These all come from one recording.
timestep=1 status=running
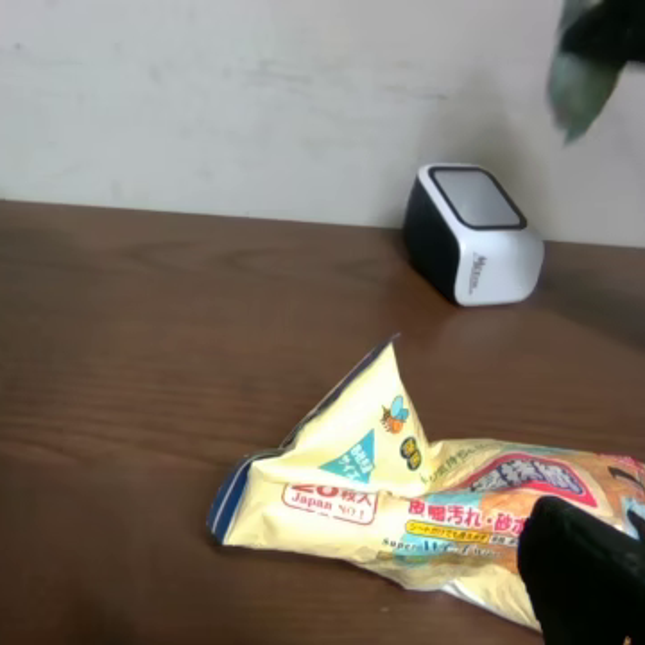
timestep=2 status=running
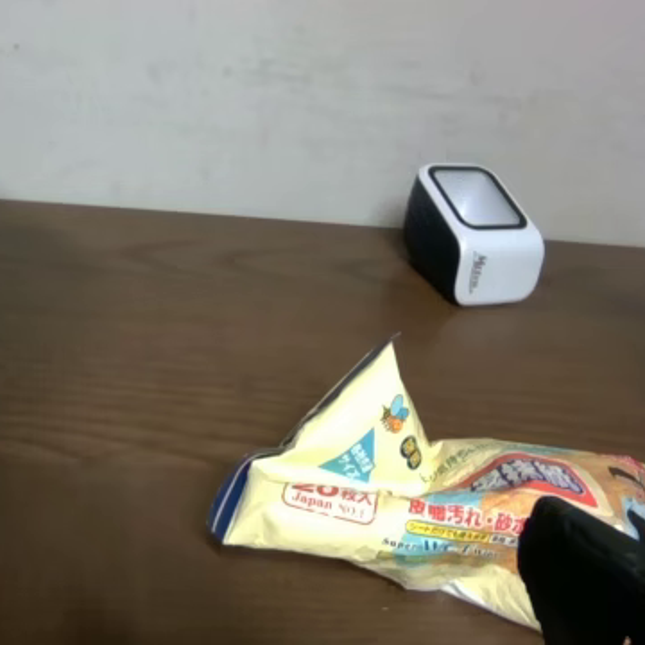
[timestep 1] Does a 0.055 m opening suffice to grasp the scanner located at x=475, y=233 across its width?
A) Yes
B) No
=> B)
